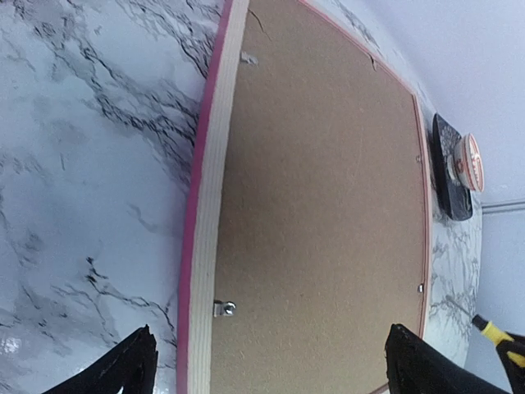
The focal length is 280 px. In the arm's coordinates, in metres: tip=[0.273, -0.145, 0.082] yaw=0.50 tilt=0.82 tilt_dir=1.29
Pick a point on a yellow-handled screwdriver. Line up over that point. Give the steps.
Yellow-handled screwdriver: pixel (489, 330)
Going straight down, the gripper lands at: (199, 308)
Offset right in the picture: about 0.292 m
Offset up in the picture: about -0.083 m
Picture right, in the arm's axes = (cos(yaw), sin(yaw)) = (cos(0.50), sin(0.50)) = (0.878, 0.479)
Picture up, in the arm's axes = (-sin(yaw), cos(yaw)) = (-0.479, 0.878)
Move = offset right * picture right + offset up * picture up = 0.292 * (0.878, 0.479) + (-0.083) * (-0.479, 0.878) = (0.296, 0.067) m
Goal = tip + move = (0.273, -0.145) + (0.296, 0.067) = (0.569, -0.078) m
Distance to move = sqrt(0.296^2 + 0.067^2) = 0.303 m
Lined up already (within 0.02 m)? 0.303 >= 0.02, so no
